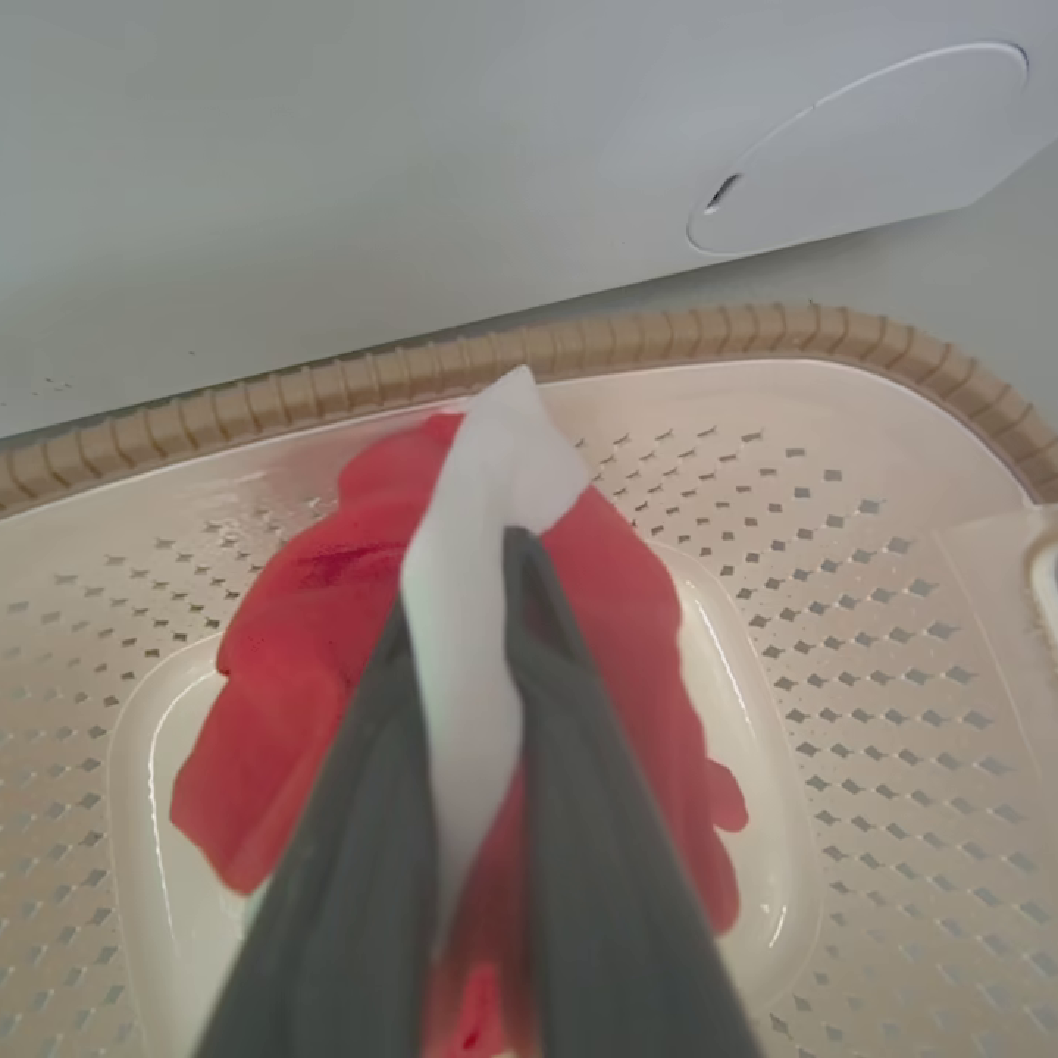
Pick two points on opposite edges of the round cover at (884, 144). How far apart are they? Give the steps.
True span ≈ 11.2 cm
Edge pixels: (717, 189), (1017, 109)
Span in the image = √((1017 - 717)² + (189 - 109)²) = 310 px
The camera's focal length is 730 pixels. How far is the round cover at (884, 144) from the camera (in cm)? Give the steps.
Distance = focal length · true span / span in the image = 730 · 11.2 / 310 = 26.4 cm
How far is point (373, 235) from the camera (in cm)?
22.9
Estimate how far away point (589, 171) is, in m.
0.225
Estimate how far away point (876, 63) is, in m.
0.208
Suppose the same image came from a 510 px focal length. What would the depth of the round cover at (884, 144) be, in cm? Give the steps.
Distance = focal length · true span / span in the image = 510 · 11.2 / 310 = 18.4 cm
